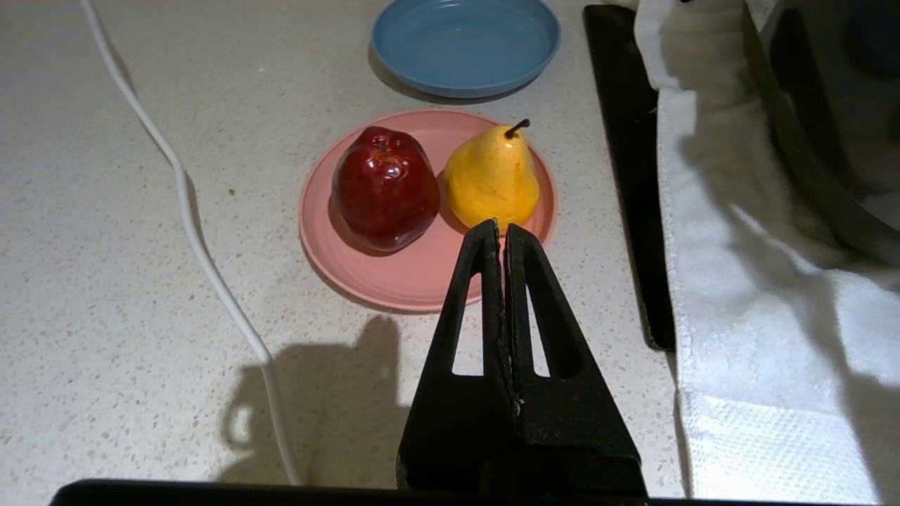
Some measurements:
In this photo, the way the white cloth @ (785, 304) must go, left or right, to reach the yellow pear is left.
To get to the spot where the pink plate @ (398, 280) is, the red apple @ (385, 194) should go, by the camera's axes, 3 mm to the right, 51 mm down and 38 mm forward.
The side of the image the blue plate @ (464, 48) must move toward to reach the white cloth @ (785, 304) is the right.
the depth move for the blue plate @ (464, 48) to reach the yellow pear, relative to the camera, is closer
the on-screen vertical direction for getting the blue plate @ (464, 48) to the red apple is down
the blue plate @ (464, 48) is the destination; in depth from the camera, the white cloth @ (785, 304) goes farther
